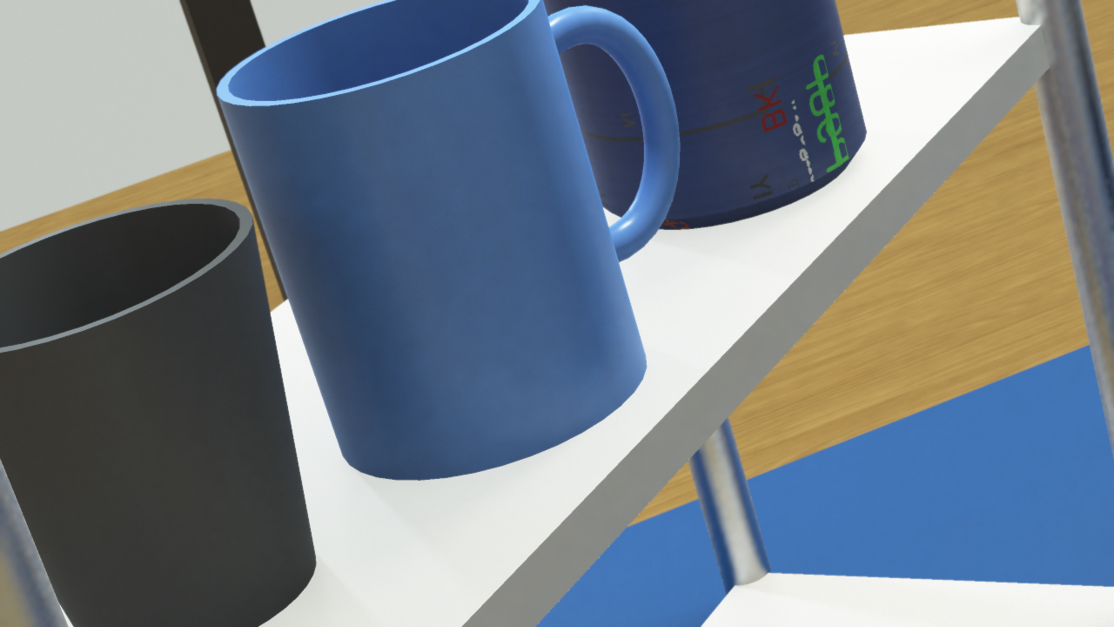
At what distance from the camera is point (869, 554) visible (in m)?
0.992

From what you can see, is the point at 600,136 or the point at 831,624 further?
the point at 831,624

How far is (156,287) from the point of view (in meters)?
0.568

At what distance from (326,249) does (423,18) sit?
0.280 ft

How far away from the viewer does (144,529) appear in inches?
20.27

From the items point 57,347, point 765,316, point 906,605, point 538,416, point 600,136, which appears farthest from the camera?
point 906,605

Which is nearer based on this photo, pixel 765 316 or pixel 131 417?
pixel 131 417

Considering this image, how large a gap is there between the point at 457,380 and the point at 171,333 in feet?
0.304

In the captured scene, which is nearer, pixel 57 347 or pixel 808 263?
pixel 57 347

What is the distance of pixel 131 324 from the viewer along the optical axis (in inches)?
19.46

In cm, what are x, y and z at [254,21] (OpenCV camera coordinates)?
(-49.5, -47.8, 383.9)

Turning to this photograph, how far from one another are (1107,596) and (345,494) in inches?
15.53

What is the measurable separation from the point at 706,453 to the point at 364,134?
42.1 cm

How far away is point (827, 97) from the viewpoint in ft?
2.256

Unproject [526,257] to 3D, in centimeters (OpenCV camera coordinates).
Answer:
(-0.7, -1.4, 56.7)

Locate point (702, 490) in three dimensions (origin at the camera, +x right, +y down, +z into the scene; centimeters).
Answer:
(5.9, 7.2, 95.4)

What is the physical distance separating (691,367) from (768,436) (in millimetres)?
2564

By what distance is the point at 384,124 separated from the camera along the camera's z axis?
54.7 centimetres

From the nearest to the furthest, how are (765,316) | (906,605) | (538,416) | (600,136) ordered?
(538,416) → (765,316) → (600,136) → (906,605)

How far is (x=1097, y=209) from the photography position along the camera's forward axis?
2.648 ft

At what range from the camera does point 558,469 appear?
569mm

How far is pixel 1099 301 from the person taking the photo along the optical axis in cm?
82.1

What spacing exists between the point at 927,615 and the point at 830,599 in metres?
0.046
